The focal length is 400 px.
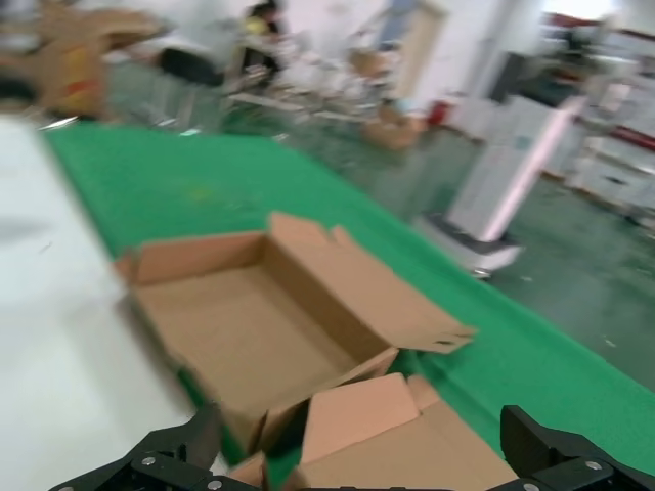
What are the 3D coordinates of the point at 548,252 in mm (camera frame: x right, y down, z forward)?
(1929, 38, 3521)

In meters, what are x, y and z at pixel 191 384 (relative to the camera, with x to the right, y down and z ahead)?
(-0.125, 0.124, 0.363)

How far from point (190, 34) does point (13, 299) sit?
15.094 feet

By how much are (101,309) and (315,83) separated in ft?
17.21

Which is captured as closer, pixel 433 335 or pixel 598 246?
pixel 433 335

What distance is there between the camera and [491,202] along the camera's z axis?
2.39m

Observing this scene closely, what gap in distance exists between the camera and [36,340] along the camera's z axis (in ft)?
1.19

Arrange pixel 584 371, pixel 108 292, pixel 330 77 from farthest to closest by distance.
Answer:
pixel 330 77
pixel 584 371
pixel 108 292

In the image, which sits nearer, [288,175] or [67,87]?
[288,175]

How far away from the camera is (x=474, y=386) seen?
0.50 metres

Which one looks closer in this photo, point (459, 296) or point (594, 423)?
point (594, 423)

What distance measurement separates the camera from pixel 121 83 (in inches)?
160.49

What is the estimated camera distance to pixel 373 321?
0.47 metres

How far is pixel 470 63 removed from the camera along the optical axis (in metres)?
6.21

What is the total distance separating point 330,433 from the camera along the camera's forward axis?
0.33m

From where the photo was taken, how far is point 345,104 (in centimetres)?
551.1

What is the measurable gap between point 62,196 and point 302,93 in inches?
195.62

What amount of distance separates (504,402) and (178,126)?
258.9 cm

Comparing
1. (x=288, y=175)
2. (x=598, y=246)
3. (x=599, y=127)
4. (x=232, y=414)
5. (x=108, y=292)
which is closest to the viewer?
(x=232, y=414)

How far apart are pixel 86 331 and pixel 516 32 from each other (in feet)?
23.29

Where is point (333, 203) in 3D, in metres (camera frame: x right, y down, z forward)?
(0.007, -0.097, 0.867)

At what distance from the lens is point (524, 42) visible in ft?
19.31

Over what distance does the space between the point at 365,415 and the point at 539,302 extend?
8.779ft
